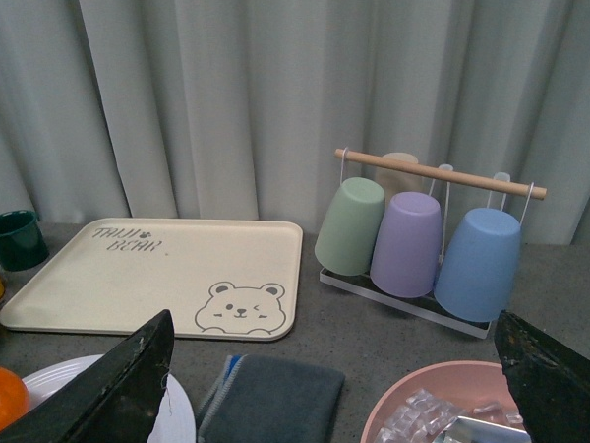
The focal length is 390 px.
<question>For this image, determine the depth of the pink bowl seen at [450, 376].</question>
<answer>12.3 inches</answer>
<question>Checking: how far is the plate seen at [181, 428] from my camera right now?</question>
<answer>13.4 inches</answer>
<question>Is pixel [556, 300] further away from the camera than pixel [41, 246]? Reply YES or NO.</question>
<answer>NO</answer>
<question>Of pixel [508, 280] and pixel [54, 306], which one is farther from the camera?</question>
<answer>Pixel [54, 306]</answer>
